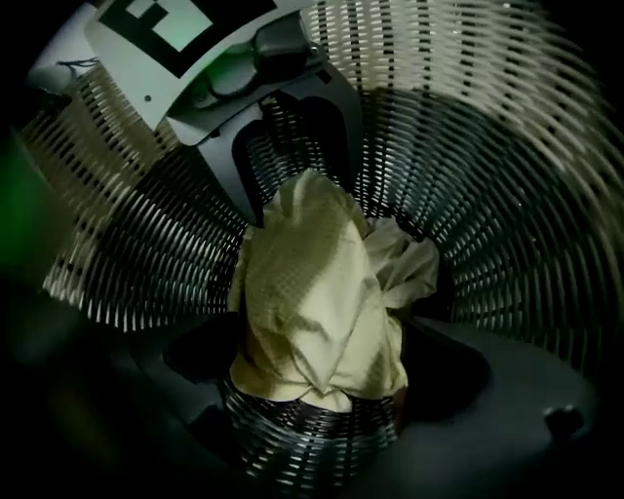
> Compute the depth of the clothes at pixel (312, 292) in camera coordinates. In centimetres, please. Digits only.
12.3
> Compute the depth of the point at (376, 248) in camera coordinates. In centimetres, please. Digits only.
15.8
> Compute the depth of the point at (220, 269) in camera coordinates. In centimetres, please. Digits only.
19.6
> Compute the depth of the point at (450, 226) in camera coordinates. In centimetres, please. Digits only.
12.8
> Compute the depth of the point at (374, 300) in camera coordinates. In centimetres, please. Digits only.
12.1
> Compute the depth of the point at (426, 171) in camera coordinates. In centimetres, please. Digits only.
12.9
